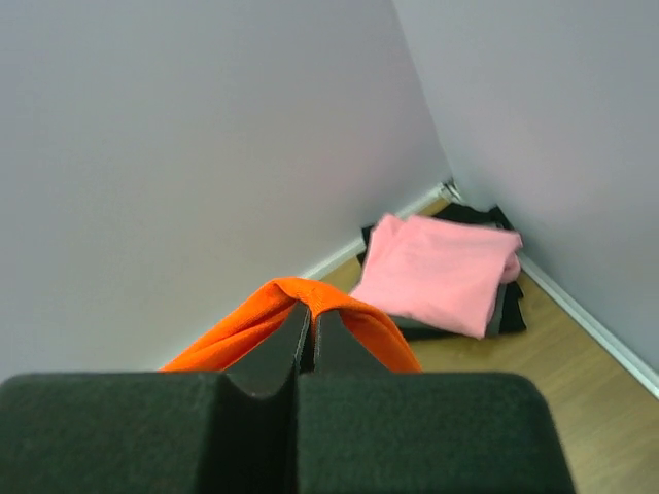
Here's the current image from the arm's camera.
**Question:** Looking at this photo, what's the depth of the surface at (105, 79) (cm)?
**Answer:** 50.9 cm from the camera.

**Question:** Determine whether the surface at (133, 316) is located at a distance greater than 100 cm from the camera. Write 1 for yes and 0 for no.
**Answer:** 0

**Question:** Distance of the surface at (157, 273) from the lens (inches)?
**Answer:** It's roughly 28.3 in from the lens.

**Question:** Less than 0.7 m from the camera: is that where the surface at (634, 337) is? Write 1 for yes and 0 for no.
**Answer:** 1

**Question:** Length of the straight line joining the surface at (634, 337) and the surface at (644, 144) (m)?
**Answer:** They're about 0.305 m apart.

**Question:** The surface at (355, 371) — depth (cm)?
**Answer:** Its depth is about 7.9 cm.

